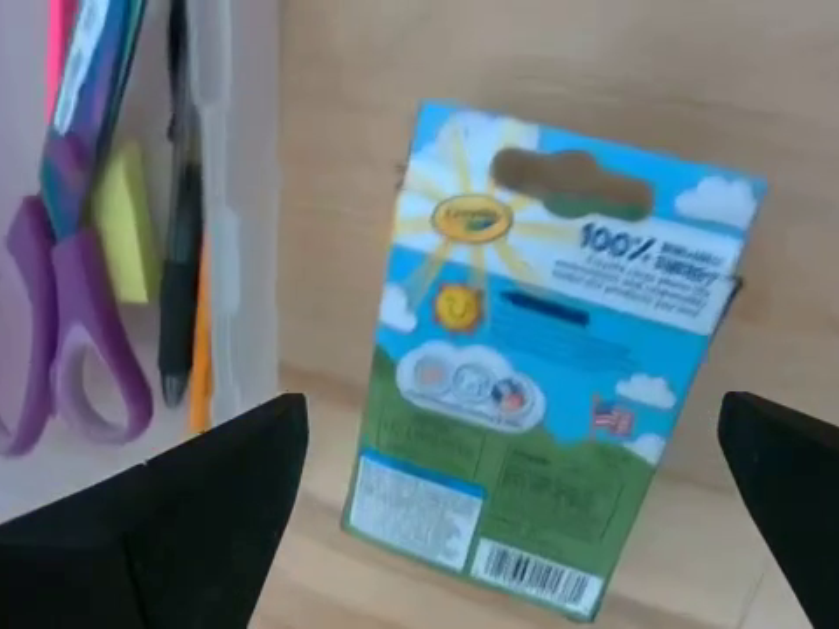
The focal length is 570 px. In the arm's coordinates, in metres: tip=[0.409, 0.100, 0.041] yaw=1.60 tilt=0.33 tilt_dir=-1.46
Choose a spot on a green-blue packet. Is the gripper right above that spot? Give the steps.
Green-blue packet: pixel (553, 378)
Where the gripper would land: (531, 376)
Offset right in the picture ~ 0.005 m
Offset up in the picture ~ 0.000 m
Picture right, in the arm's axes = (cos(yaw), sin(yaw)) = (cos(1.60), sin(1.60)) = (-0.029, 1.000)
Picture up, in the arm's axes = (-sin(yaw), cos(yaw)) = (-1.000, -0.029)
Move = offset right * picture right + offset up * picture up = 0.005 * (-0.029, 1.000) + 0.000 * (-1.000, -0.029) = (0.000, 0.005) m
Goal = tip + move = (0.409, 0.100) + (0.000, 0.005) = (0.409, 0.105) m
Length of the move = sqrt(0.000**2 + 0.005**2) = 0.005 m
Lined up (within 0.02 m)? 0.005 < 0.02, so yes
